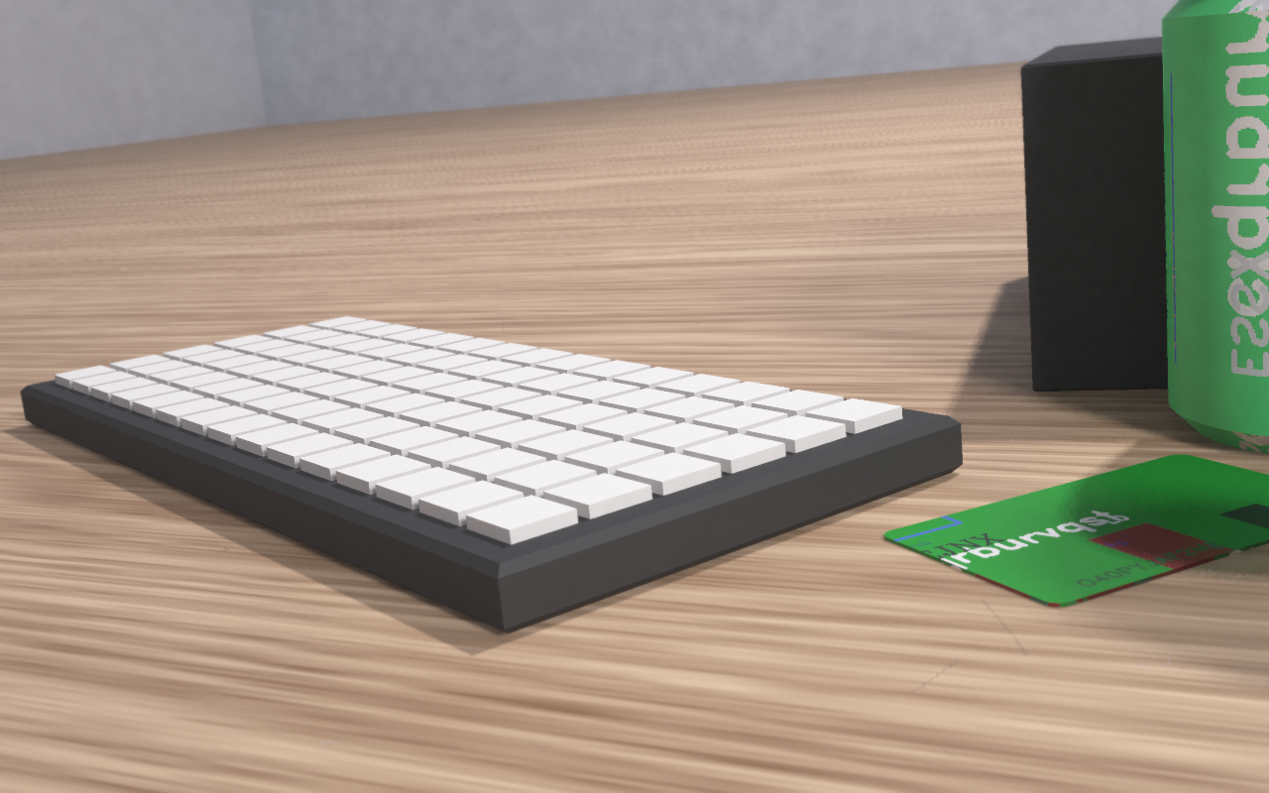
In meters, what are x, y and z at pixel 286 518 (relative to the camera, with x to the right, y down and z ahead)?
(-0.081, 0.029, 0.348)

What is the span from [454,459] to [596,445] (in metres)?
0.03

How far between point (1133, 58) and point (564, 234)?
22.20 inches

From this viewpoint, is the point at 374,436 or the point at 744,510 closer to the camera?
the point at 744,510

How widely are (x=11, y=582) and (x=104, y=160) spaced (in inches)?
117.98

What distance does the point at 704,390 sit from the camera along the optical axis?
1.275 feet

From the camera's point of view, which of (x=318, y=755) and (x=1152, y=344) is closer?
(x=318, y=755)

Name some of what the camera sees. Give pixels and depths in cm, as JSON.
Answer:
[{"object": "card", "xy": [1102, 529], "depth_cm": 30.2}]

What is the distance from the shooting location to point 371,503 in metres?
0.33

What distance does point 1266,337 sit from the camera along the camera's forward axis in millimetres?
332

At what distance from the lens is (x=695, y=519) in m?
0.30

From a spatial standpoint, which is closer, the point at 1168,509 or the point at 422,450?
the point at 1168,509

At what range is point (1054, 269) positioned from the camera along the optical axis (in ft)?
1.35

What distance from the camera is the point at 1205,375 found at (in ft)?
1.14

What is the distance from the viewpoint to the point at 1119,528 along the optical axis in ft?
0.99

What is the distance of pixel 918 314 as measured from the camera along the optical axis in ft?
1.82

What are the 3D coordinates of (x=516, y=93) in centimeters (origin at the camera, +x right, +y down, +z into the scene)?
(-35.2, -89.9, 443.0)

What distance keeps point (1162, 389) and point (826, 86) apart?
2.97 m
